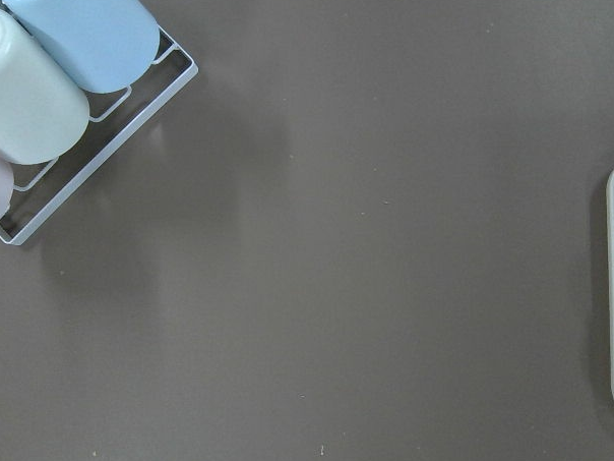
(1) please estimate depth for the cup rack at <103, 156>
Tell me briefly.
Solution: The distance between the lens and the cup rack at <103, 156> is 41.9 centimetres.
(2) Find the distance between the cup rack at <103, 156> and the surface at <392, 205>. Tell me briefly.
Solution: The 3D distance between the cup rack at <103, 156> and the surface at <392, 205> comes to 25.7 centimetres.
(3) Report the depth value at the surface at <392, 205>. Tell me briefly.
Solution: The surface at <392, 205> has a depth from the camera of 39.7 centimetres.
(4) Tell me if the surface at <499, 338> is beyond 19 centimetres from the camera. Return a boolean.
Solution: true
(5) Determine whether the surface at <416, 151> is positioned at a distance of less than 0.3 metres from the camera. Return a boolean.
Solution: false
